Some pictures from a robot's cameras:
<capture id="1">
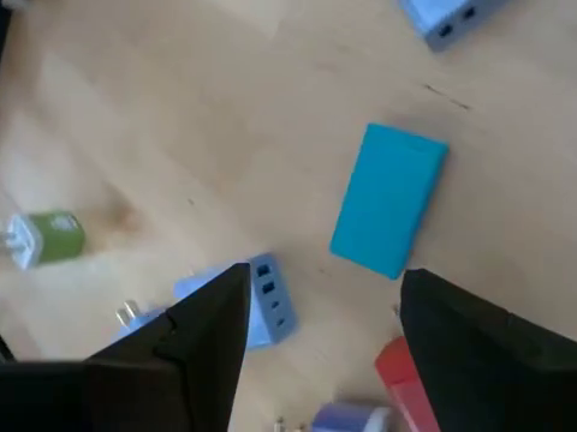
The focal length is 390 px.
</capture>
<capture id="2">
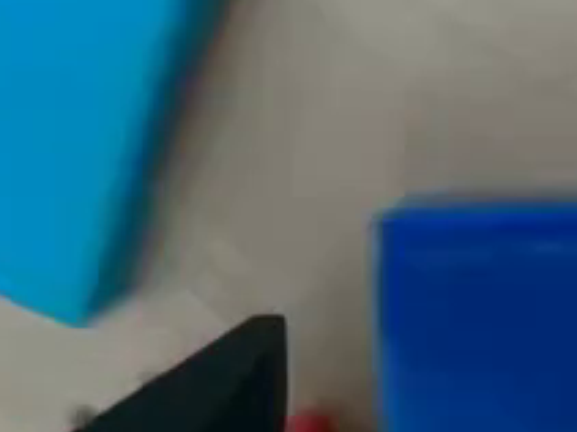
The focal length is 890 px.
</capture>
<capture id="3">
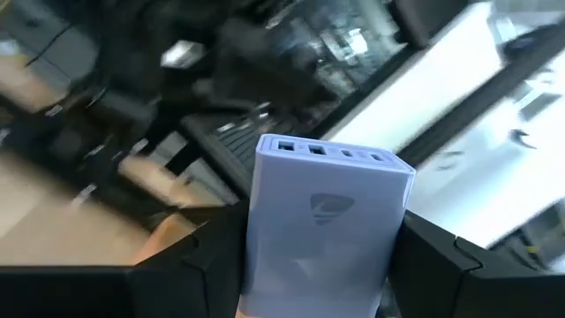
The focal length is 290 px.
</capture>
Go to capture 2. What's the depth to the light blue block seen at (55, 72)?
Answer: 11.6 centimetres
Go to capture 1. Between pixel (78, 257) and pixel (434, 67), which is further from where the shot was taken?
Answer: Pixel (78, 257)
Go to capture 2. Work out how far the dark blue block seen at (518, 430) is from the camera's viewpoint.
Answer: 10.2 centimetres
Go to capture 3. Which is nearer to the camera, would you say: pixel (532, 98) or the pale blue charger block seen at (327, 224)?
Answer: The pale blue charger block seen at (327, 224)
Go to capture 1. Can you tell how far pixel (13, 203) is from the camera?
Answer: 34.8 centimetres
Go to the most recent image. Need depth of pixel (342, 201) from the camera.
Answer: 8.1 centimetres
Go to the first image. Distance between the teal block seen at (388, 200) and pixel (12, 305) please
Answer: 37.5 centimetres
